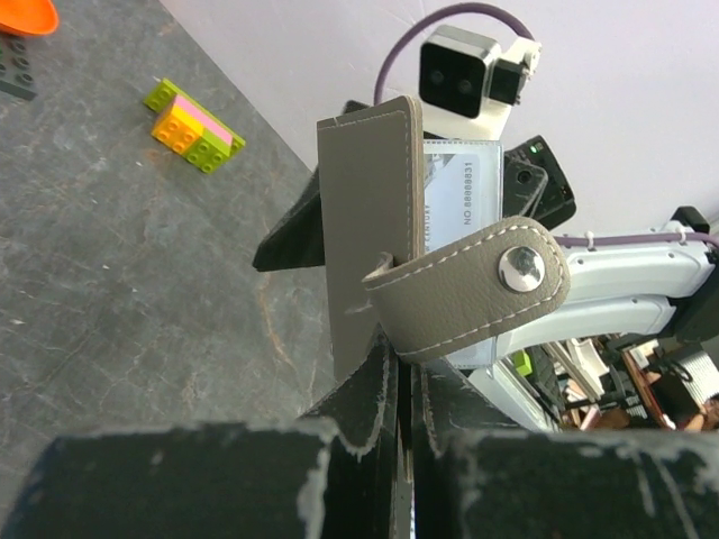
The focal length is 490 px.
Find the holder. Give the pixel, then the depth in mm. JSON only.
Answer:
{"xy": [371, 215], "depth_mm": 144}

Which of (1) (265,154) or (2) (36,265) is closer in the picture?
(2) (36,265)

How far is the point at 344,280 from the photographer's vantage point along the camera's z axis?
0.154 meters

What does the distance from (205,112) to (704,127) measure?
0.659 meters

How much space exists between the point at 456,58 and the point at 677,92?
0.534 metres

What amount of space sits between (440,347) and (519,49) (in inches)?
9.38

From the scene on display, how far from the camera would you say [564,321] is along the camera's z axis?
461 millimetres

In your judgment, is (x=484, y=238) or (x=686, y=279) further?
(x=686, y=279)

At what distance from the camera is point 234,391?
0.379 metres

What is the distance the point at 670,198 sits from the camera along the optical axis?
69.4cm

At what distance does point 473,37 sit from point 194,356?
28.7cm

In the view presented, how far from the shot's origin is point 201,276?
16.52 inches

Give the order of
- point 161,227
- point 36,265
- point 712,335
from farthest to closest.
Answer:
point 712,335 → point 161,227 → point 36,265

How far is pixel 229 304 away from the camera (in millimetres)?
428

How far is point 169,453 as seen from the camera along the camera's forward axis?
0.112ft

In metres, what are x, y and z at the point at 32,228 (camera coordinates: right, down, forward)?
(-0.204, -0.026, 0.327)

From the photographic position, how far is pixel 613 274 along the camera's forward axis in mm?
421

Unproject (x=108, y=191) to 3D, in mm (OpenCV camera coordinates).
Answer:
(-191, -60, 394)

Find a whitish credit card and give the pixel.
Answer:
(460, 185)
